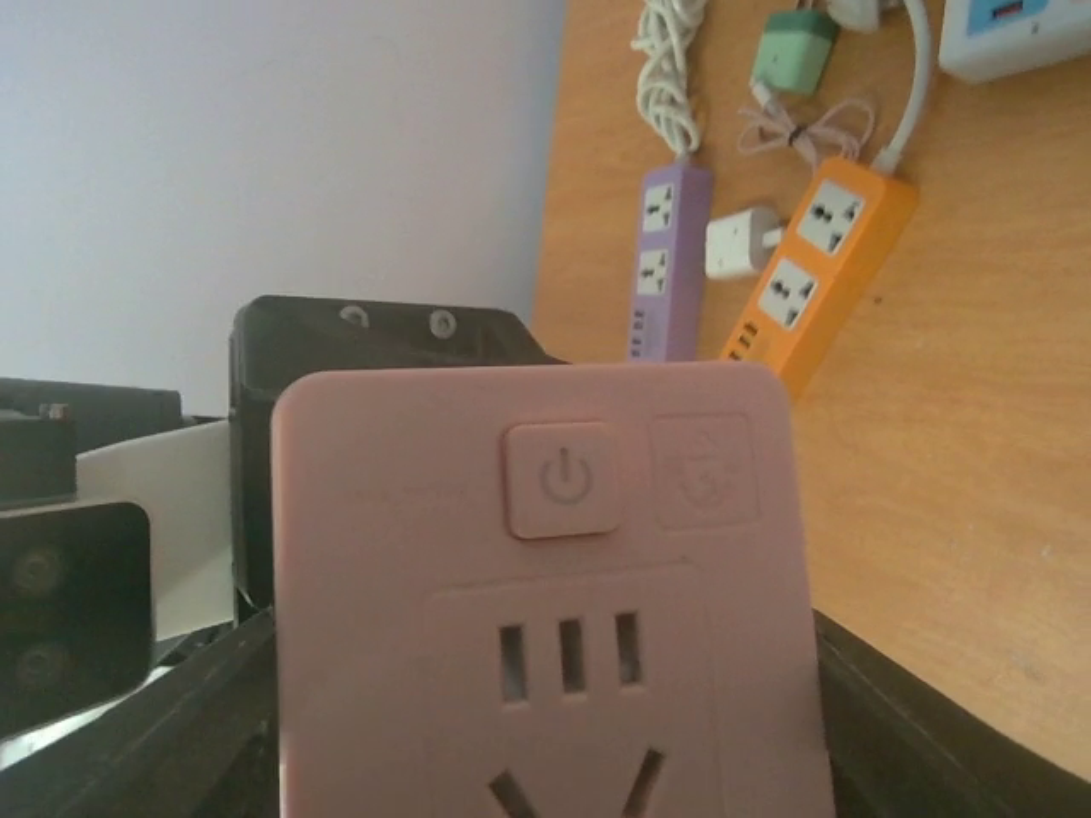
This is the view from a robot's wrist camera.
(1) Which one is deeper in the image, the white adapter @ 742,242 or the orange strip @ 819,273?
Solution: the white adapter
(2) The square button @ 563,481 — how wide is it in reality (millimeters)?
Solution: 12 mm
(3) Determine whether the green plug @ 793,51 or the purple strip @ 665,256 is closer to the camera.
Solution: the green plug
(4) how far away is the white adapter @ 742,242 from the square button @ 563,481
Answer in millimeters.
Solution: 410 mm
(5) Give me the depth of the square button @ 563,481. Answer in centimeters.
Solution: 7 cm
